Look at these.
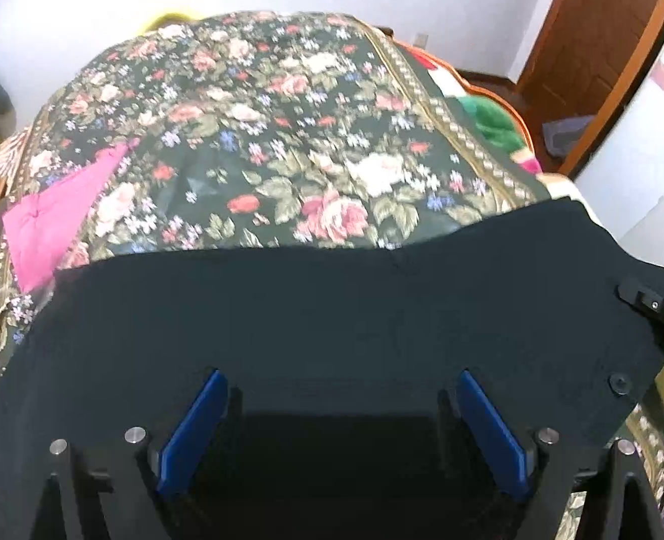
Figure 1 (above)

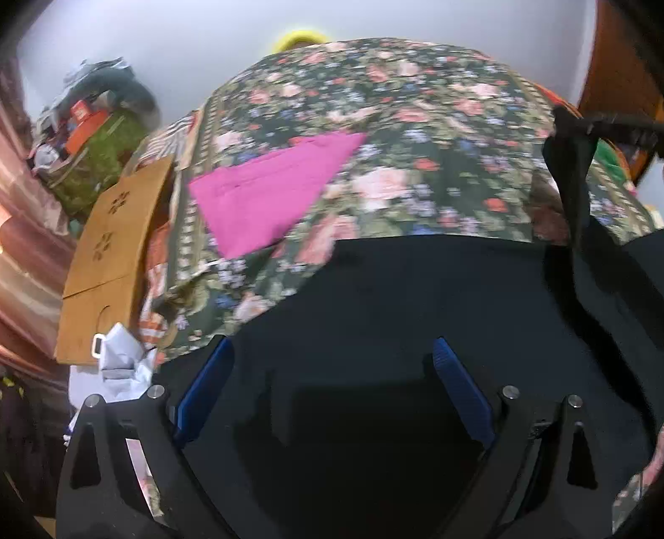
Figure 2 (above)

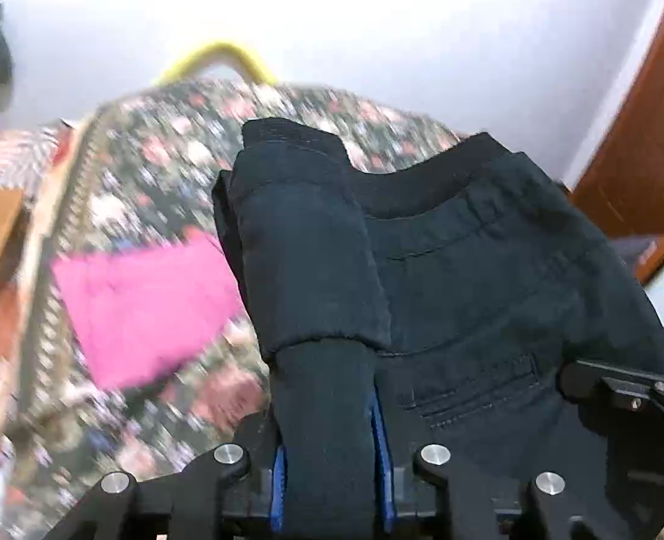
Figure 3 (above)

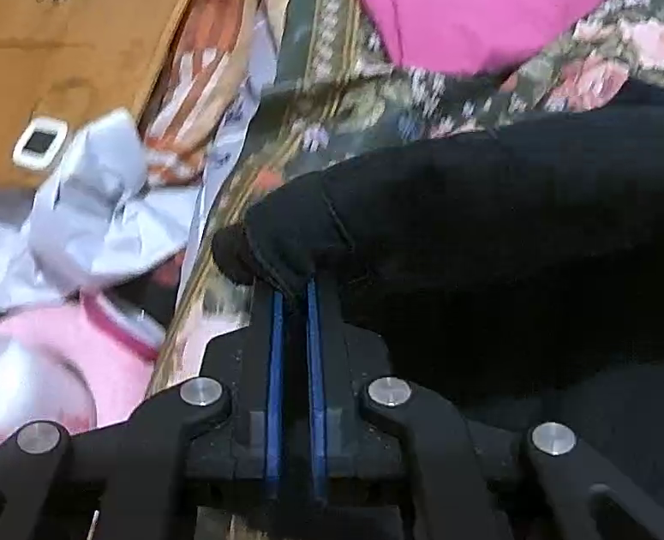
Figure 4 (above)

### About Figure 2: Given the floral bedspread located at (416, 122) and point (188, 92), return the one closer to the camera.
the floral bedspread located at (416, 122)

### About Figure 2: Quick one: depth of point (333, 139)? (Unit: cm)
37.7 cm

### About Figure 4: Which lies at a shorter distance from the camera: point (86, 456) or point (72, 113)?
point (86, 456)

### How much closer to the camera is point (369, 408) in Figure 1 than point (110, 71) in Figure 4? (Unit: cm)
27.0 cm

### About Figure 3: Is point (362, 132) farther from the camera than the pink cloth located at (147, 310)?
yes

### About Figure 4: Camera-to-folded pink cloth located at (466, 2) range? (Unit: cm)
40.3 cm

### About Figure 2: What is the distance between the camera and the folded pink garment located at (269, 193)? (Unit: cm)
33.5 cm

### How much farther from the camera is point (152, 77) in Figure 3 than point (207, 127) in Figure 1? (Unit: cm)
88.1 cm

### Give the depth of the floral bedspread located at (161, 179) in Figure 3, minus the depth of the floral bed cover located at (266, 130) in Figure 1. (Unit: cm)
21.1 cm

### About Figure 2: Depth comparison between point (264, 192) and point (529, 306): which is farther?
point (264, 192)

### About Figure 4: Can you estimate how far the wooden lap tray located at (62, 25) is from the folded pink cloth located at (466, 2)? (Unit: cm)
39.5 cm

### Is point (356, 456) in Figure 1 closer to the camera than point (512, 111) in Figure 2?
yes

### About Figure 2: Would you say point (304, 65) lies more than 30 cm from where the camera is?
yes

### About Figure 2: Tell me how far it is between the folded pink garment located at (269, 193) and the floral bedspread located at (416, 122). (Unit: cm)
21.6 cm

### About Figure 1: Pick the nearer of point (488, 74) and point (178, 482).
point (178, 482)

